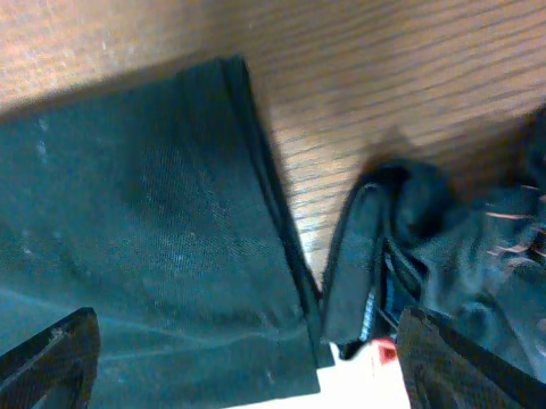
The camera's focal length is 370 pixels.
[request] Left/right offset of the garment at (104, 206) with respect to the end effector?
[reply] Left 6.1 cm
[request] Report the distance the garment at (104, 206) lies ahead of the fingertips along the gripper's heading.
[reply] Roughly 7.1 cm
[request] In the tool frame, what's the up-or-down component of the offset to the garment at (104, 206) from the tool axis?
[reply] Up 0.4 cm
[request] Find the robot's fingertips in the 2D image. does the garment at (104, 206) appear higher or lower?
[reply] Higher
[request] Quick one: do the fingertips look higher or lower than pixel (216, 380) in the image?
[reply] Higher
